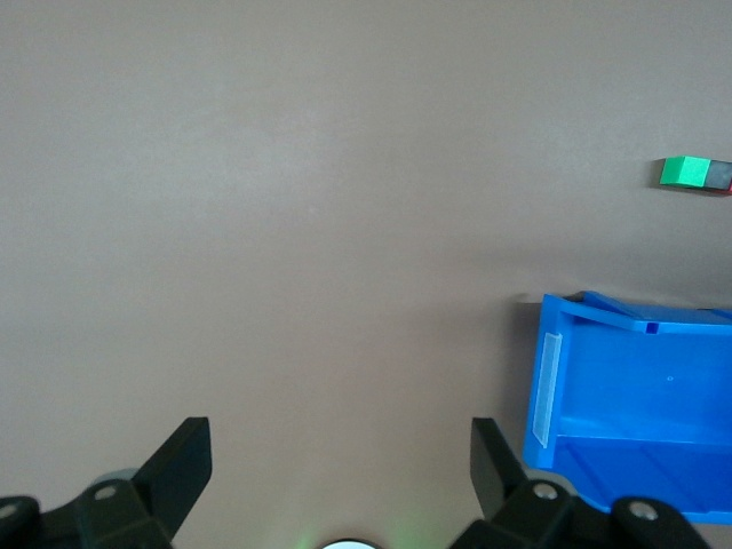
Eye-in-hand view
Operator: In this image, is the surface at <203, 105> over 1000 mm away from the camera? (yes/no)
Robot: no
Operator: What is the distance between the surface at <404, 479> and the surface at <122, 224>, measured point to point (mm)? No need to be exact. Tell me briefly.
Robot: The distance separating the surface at <404, 479> and the surface at <122, 224> is roughly 556 mm.
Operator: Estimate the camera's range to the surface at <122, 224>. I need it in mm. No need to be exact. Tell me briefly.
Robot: In this image, the depth of the surface at <122, 224> is roughly 616 mm.
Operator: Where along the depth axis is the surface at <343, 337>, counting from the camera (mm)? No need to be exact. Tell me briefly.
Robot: In camera coordinates, the surface at <343, 337> has a depth of 637 mm.
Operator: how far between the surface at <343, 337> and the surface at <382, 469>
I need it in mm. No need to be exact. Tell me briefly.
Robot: Measured point to point, the surface at <343, 337> and the surface at <382, 469> are 217 mm apart.
